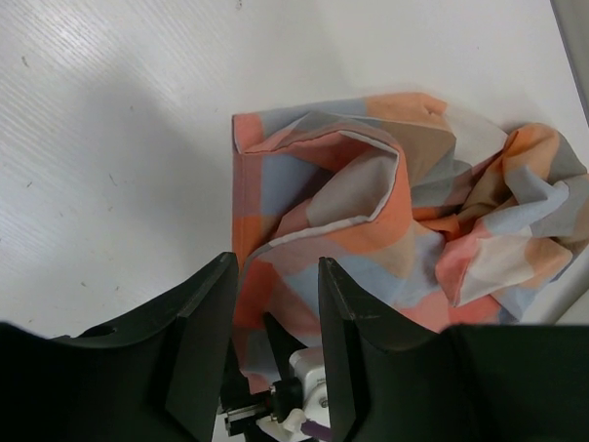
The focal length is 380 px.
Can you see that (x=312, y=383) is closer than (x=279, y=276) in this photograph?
Yes

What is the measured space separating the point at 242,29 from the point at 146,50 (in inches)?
2.99

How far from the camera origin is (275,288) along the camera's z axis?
38.6 centimetres

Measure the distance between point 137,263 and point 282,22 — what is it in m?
0.24

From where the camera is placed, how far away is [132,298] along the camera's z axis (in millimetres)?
337

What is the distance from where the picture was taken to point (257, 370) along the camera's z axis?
41.0cm

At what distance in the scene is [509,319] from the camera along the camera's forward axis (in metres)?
0.56

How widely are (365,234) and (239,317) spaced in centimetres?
19.0

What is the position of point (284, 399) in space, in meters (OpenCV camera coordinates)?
(-0.006, 0.105, 0.225)

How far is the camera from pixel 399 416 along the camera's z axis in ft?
0.16

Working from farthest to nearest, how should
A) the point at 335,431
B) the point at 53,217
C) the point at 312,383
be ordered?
1. the point at 53,217
2. the point at 312,383
3. the point at 335,431

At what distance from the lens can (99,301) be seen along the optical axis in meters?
0.33

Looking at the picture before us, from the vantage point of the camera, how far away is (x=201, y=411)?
0.09 m

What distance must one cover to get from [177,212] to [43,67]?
0.459ft

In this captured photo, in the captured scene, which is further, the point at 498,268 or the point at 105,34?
the point at 498,268

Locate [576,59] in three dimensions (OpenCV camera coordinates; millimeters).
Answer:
(352, -202, 475)

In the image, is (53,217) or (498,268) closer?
(53,217)

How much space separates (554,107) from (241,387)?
50.0 centimetres

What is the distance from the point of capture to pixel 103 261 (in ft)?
1.04

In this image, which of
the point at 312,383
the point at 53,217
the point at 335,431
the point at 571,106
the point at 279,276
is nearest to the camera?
the point at 335,431

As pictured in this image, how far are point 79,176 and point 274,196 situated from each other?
0.16 meters

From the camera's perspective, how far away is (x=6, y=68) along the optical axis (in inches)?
9.80

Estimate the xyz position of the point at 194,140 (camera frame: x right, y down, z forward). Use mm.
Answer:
(-82, -67, 315)
